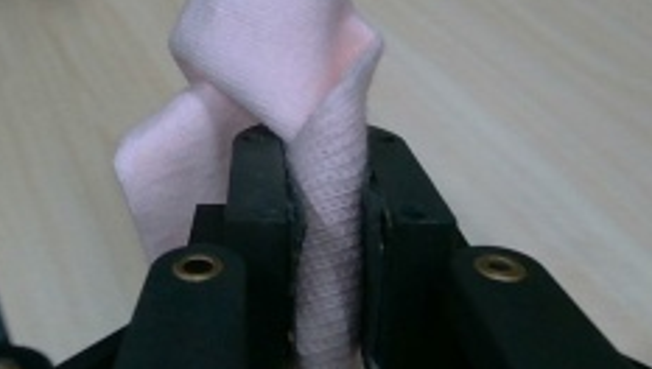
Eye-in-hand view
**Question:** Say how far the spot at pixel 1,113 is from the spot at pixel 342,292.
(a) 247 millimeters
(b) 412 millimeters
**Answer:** a

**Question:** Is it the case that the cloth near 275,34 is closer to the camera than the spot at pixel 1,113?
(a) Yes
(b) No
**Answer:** a

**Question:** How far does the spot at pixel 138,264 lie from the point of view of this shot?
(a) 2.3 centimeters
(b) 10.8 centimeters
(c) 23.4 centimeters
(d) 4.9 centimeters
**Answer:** c

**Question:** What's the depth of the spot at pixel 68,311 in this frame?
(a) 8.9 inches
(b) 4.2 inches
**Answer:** a

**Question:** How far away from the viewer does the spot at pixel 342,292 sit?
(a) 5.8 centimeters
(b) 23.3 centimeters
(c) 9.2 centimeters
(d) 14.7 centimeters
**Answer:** c

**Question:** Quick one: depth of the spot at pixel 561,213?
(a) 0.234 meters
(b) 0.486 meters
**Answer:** a

